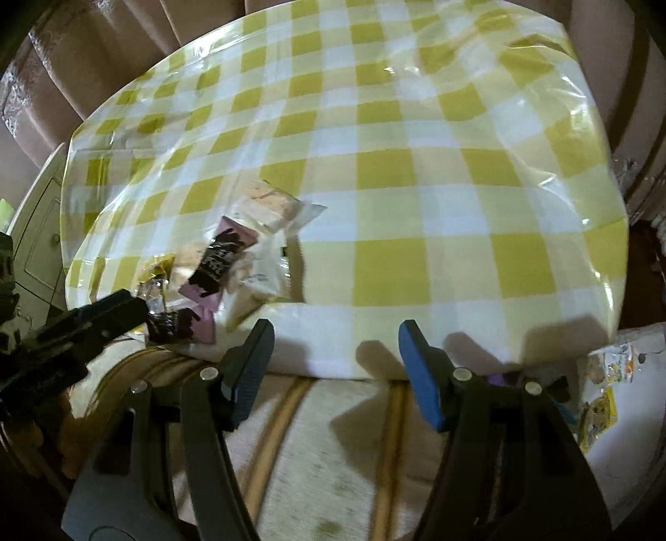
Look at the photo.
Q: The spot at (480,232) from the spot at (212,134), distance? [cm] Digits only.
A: 41.3
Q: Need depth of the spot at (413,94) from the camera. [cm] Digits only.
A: 28.8
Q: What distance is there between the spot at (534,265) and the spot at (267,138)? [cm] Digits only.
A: 33.2
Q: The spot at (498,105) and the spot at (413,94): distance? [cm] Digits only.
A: 12.1
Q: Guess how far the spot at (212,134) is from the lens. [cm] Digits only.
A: 35.9
